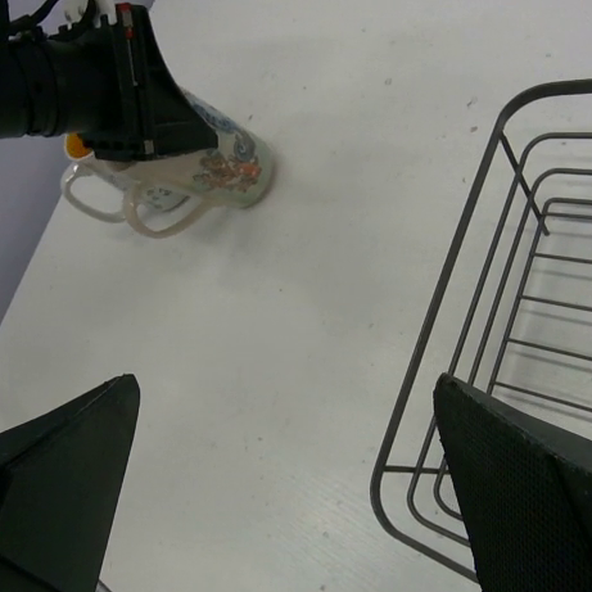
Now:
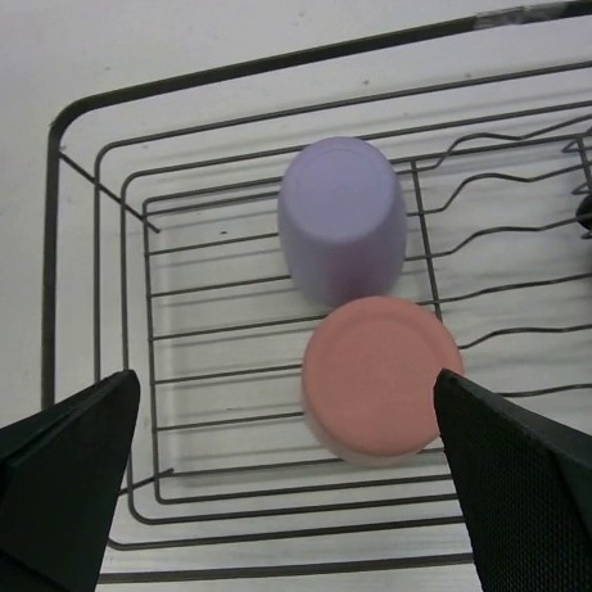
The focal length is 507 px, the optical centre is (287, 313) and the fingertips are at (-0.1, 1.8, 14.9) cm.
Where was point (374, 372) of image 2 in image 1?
out of view
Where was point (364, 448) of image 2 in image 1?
out of view
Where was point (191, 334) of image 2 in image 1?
[548, 349]
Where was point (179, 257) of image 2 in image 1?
[562, 267]
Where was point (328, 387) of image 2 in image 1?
out of view
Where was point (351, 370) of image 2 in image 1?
out of view
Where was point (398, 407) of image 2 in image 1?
out of view
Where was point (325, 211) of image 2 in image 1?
out of view
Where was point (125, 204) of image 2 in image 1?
[532, 199]
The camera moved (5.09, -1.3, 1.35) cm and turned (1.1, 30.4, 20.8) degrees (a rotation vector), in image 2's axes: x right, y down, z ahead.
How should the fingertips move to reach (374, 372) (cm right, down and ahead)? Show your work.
Match in image 1: out of view, so can't triangulate
Estimated depth ≈ 18.9 cm
Right of the camera = (x - centre x) * depth / focal length = (374 - 287) * 18.9 / 507 = 3.2 cm
Down from the camera = (y - centre y) * depth / focal length = (372 - 313) * 18.9 / 507 = 2.2 cm
Offset = (right, down, depth) - fingertips = (3.2, 2.2, 18.9) - (-0.1, 1.8, 14.9) = (3.3, 0.4, 4.0) cm
Between the fingers? no
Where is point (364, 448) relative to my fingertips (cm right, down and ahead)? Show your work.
Match in image 1: out of view, so can't triangulate
Estimated depth ≈ 18.5 cm
Right of the camera = (x - centre x) * depth / focal length = (364 - 287) * 18.5 / 507 = 2.8 cm
Down from the camera = (y - centre y) * depth / focal length = (448 - 313) * 18.5 / 507 = 4.9 cm
Offset = (right, down, depth) - fingertips = (2.8, 4.9, 18.5) - (-0.1, 1.8, 14.9) = (2.9, 3.1, 3.6) cm
Between the fingers? no
